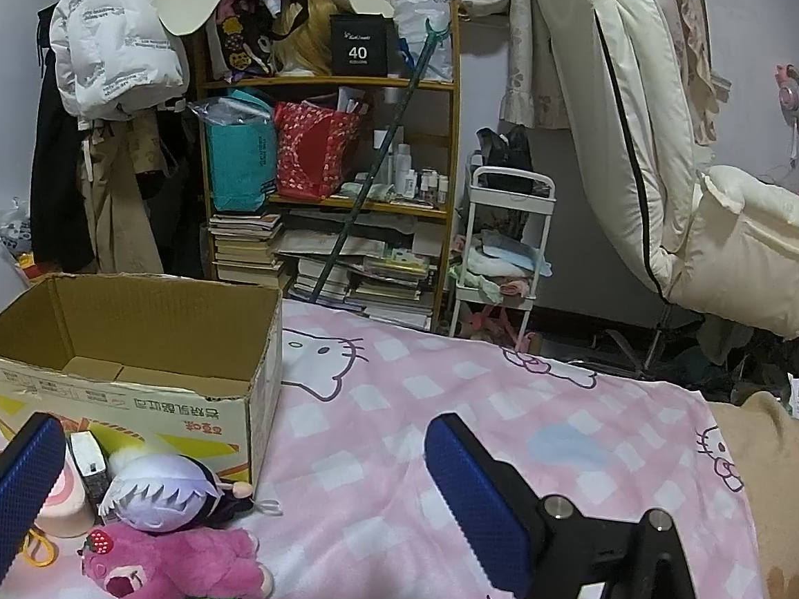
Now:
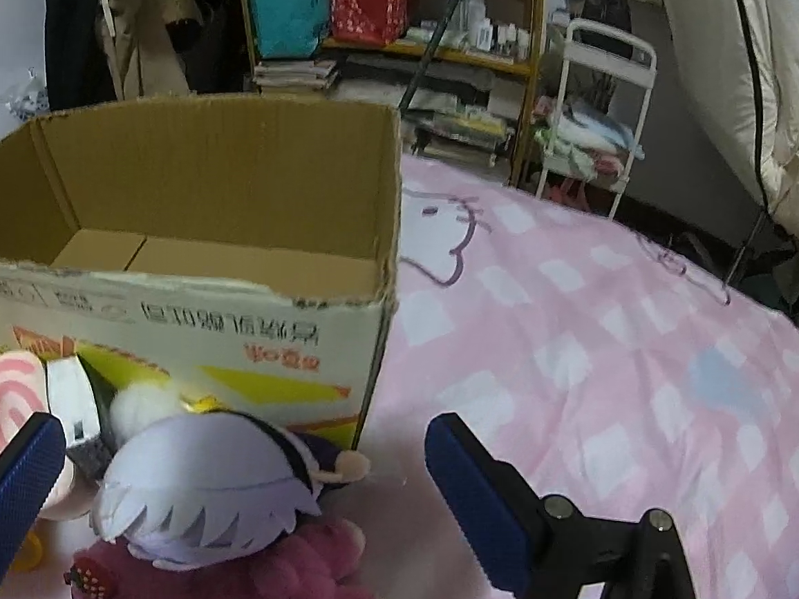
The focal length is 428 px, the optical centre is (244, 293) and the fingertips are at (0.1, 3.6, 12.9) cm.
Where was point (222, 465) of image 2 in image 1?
[170, 469]
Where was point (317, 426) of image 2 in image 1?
[226, 472]
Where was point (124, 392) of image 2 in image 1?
[117, 453]
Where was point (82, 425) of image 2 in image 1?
[95, 465]
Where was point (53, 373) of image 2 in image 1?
[74, 439]
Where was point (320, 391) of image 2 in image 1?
[223, 447]
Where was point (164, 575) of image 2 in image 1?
[138, 537]
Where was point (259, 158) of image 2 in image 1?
[199, 318]
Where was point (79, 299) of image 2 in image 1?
[100, 395]
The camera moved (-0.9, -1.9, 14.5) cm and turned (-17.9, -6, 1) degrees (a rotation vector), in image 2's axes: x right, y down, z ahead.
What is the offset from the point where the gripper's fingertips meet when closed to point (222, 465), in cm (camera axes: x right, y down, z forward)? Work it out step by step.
In image 1: (170, 469)
Lens distortion: too large to triangulate
Depth ≈ 11.0 cm
Right of the camera ≈ -0.6 cm
Down from the camera ≈ 4.7 cm
From the fingertips = (right, down, depth) − fingertips = (-0.6, 4.7, 11.0) − (0.1, 3.6, 12.9) = (-0.7, 1.1, -1.9) cm
Between the fingers? yes
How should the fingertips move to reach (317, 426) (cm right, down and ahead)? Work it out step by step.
In image 1: (226, 472)
Lens distortion: too large to triangulate
Depth ≈ 16.5 cm
Right of the camera ≈ 2.9 cm
Down from the camera ≈ 5.4 cm
From the fingertips = (right, down, depth) − fingertips = (2.9, 5.4, 16.5) − (0.1, 3.6, 12.9) = (2.8, 1.8, 3.6) cm
Between the fingers? no
